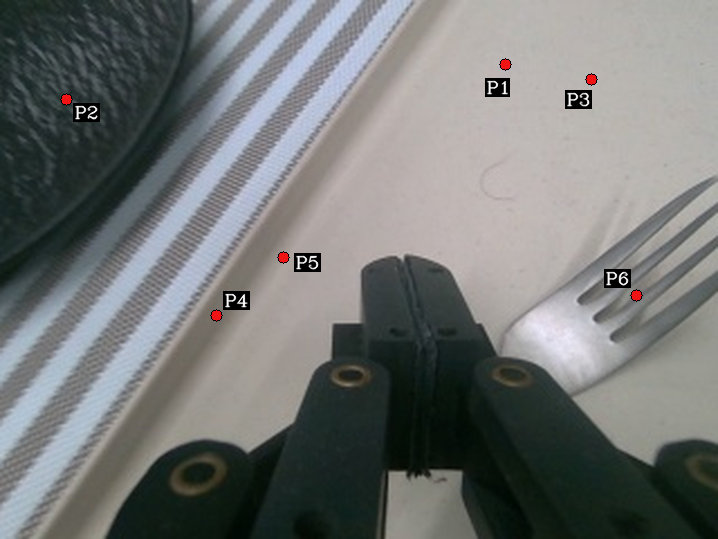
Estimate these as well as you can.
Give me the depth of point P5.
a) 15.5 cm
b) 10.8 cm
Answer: a)
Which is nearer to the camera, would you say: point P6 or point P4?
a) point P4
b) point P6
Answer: b)
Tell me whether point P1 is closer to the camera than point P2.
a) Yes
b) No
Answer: a)
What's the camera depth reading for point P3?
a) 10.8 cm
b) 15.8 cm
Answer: b)
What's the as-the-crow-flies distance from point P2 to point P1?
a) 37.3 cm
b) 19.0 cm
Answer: b)
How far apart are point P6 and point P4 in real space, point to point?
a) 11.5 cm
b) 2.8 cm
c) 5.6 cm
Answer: a)
